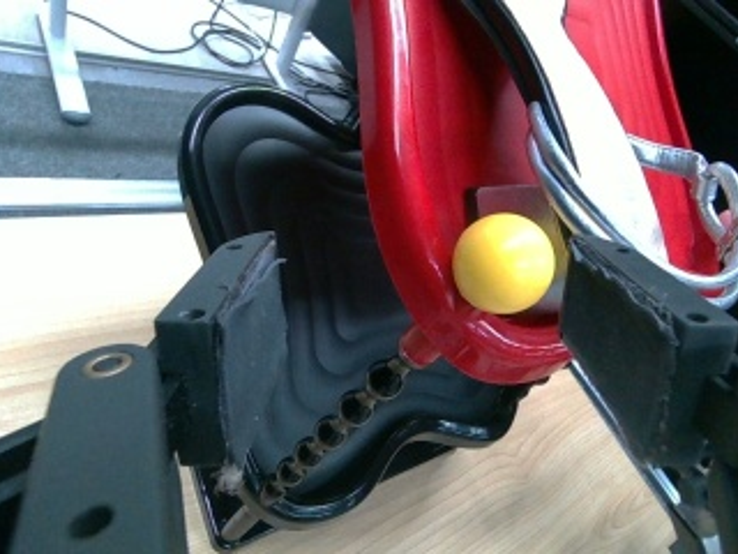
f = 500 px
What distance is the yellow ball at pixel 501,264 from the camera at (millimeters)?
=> roughly 146 mm
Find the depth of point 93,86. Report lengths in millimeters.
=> roughly 1513 mm
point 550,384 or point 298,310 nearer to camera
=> point 298,310
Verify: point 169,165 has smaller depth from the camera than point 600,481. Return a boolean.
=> false
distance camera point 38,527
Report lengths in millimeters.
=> roughly 49 mm
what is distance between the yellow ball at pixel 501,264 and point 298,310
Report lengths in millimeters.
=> roughly 235 mm
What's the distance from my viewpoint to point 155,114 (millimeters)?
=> roughly 1566 mm
